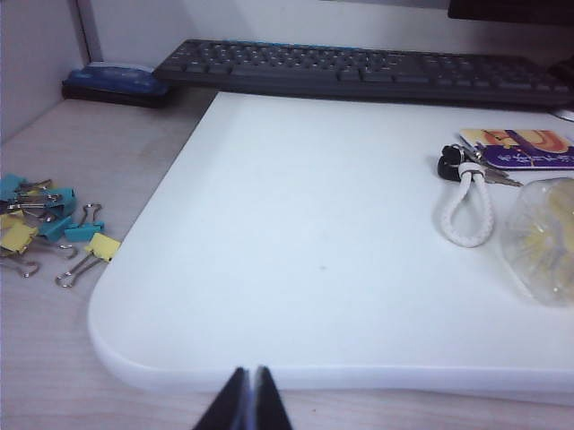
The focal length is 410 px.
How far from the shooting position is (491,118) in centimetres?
41.7

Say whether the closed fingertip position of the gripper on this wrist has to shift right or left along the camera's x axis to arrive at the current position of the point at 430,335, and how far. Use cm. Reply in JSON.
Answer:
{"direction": "right", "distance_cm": 7.6}

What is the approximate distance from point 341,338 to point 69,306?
7.24 inches

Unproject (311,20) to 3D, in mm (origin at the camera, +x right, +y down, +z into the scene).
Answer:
(22, -253, 528)

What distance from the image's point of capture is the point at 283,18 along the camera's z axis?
1.739 ft

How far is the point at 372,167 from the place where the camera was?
32.8cm

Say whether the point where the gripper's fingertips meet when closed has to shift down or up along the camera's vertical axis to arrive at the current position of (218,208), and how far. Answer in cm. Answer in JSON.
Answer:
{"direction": "up", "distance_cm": 4.3}

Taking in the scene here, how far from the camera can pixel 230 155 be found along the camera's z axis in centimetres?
33.2

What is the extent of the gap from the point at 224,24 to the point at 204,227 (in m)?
0.387

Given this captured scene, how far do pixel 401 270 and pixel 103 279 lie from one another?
0.165 metres

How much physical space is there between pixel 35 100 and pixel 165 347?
1.402 feet

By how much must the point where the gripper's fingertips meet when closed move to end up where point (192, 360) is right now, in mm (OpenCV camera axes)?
(-37, 27, 90)

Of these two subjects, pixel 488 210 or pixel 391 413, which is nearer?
pixel 391 413

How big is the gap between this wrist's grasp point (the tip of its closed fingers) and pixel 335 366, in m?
0.100

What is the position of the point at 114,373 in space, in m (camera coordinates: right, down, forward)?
(-0.081, 0.071, 0.184)

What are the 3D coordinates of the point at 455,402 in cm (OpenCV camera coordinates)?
(9.1, 10.7, 23.3)

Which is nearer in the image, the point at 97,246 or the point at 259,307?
the point at 259,307

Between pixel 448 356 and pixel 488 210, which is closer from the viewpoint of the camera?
pixel 448 356

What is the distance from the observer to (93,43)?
1.877 ft

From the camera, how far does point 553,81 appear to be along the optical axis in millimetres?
439

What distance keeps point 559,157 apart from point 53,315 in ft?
1.341

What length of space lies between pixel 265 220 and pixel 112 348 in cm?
11.7

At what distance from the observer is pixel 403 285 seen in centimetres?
22.6

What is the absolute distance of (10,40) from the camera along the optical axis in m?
0.431

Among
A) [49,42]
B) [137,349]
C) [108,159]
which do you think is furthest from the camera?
[49,42]

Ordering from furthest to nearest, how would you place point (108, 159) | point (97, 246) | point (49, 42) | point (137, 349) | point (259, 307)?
point (49, 42) > point (108, 159) > point (97, 246) > point (259, 307) > point (137, 349)

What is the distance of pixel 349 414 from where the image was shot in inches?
8.87
